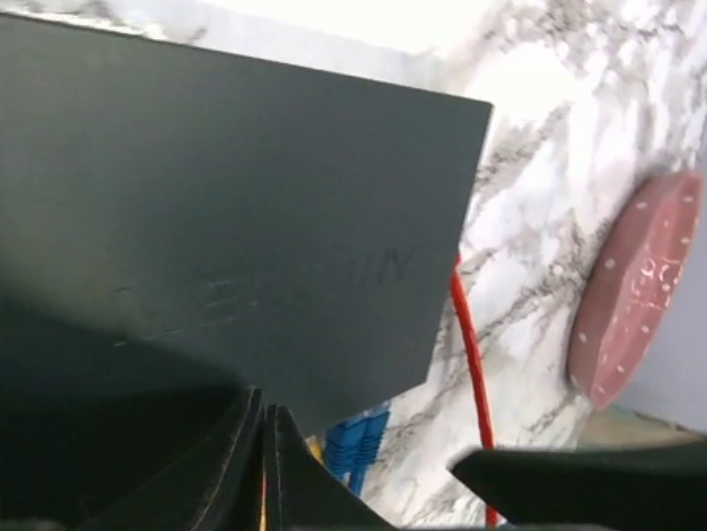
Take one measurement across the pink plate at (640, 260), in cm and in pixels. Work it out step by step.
Real size ≈ 16.8 cm
Edges: (588, 394), (676, 173)
Size in pixels = √((676 − 588)² + (394 − 173)²) = 238 px
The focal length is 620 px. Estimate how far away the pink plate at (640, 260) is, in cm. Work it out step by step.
Depth = focal length × real size ÷ size in pixels = 620 × 16.8 ÷ 238 = 43.8 cm
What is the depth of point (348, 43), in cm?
17.2
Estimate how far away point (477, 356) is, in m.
0.287
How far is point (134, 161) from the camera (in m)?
0.106
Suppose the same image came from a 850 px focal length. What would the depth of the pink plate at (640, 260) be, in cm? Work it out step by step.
Depth = focal length × real size ÷ size in pixels = 850 × 16.8 ÷ 238 = 60.0 cm
